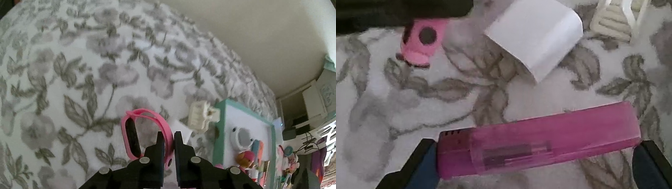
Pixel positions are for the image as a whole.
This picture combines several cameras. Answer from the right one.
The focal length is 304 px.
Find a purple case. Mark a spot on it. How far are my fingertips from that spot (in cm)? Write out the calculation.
Where the fingertips would meet: at (536, 145), depth ≈ 12.9 cm
Purple case: at (539, 140), depth ≈ 11.2 cm
Forward = object depth − fingertip depth = 11.2 − 12.9 = -1.7 cm
Right of the fingertips ≈ 0.1 cm
Down from the fingertips ≈ -0.7 cm
Total distance = √(forward² + right² + down²) = √((-1.7)² + 0.1² + (-0.7)²) = 1.8 cm
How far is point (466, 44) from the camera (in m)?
0.204
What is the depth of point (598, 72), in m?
0.177
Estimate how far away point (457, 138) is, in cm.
11.4
